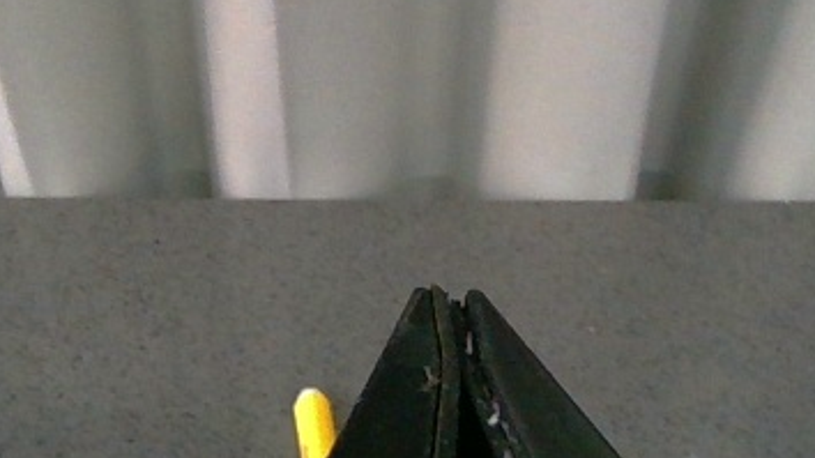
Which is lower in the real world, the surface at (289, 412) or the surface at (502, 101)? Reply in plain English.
Of the surface at (289, 412) and the surface at (502, 101), the surface at (289, 412) is lower.
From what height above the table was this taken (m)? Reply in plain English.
The lens's height over the table is 0.34 m.
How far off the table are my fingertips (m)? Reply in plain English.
The fingertips are 0.27 m off the table.
